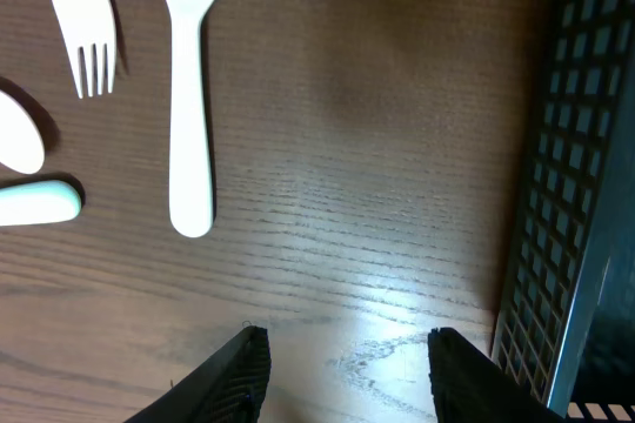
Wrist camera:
end effector tip to the fork at pixel <94, 39> distance - 18 cm.
tool tip to the long handle at pixel <191, 183> - 13 cm.
the white handle at pixel <37, 203> distance from fingertips - 19 cm.
